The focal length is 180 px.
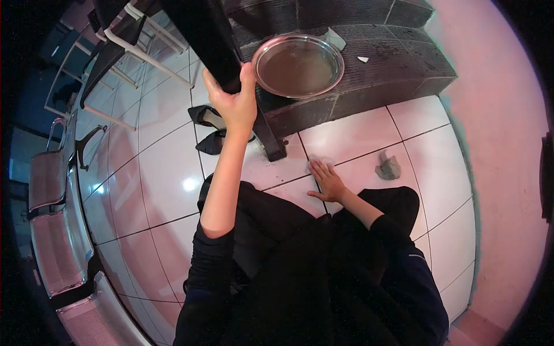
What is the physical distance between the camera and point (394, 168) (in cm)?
53.3

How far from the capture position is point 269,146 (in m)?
0.521

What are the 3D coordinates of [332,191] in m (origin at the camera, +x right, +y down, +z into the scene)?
(0.156, 0.043, 0.538)

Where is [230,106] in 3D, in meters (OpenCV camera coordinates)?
(-0.071, -0.099, 0.225)

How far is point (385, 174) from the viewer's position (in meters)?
0.576

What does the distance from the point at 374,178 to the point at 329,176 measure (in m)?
0.180

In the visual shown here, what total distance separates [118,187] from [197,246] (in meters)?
1.011

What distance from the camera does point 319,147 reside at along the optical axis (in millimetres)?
625

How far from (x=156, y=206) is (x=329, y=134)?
2.699 ft

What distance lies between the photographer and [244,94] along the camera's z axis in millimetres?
214

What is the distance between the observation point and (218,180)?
26.5cm

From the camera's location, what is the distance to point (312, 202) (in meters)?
0.606

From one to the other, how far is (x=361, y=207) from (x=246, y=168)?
0.419 meters

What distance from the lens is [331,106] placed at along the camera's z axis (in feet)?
1.691

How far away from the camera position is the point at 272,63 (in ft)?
1.318

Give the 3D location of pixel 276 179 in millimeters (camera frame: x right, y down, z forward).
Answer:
(-20, 7, 628)

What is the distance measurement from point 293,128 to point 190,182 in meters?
0.463
